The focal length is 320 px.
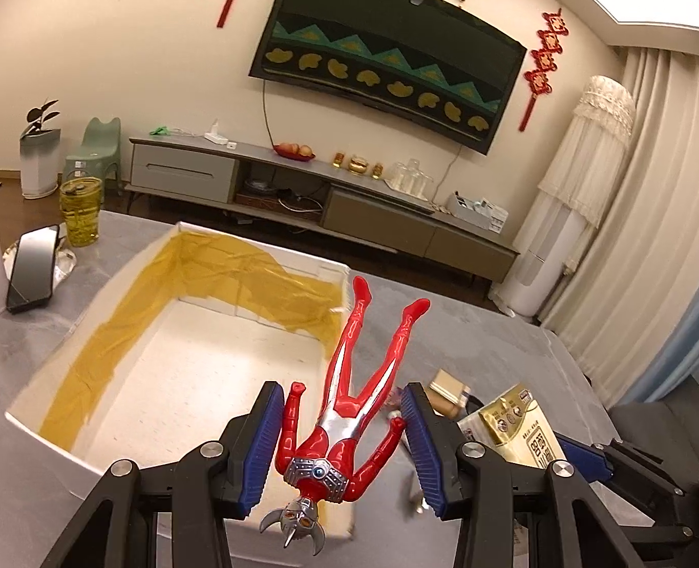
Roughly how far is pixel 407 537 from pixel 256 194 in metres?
1.615

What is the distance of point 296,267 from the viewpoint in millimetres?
380

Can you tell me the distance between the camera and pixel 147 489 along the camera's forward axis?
0.057 m

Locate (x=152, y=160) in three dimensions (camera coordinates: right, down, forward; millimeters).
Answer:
(-1009, -663, 1314)

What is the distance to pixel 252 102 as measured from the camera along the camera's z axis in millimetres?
1518

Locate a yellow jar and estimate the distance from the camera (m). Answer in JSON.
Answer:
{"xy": [81, 211], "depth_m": 0.390}

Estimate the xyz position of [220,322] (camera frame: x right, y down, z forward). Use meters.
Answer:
(-0.174, 0.050, 0.397)

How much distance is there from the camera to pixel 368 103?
150.3 centimetres

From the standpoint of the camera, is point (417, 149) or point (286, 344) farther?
point (417, 149)

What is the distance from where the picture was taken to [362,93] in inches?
57.51

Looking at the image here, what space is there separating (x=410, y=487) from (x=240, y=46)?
6.562ft

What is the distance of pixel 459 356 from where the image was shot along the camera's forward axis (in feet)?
1.696

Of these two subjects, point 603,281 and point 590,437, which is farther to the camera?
point 603,281

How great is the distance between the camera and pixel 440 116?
5.067 feet

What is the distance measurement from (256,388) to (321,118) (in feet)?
5.471

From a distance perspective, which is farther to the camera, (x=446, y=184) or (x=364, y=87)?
(x=446, y=184)

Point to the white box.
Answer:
(35,421)

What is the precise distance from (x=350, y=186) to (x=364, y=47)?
79.5 cm

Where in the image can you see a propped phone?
[31, 268]

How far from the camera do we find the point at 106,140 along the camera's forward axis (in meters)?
1.338
